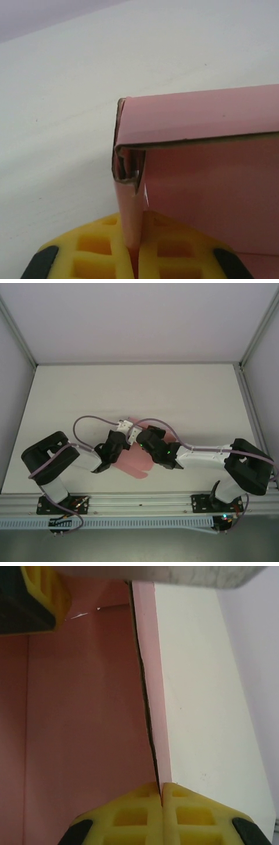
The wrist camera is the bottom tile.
Query: Tell me how far it is between the spot at pixel [189, 792] and the spot at pixel [235, 705]. Answer in cm.
Result: 41.9
Query: Please determine whether the spot at pixel [185, 819] is closer to the camera than the spot at pixel [235, 705].
Result: yes
Query: Looking at this photo, what's the depth of the spot at pixel [189, 792] in cm?
Result: 8.0
Query: Find the distance between the spot at pixel [272, 654] and the camera. Answer in cm.
Result: 45.3
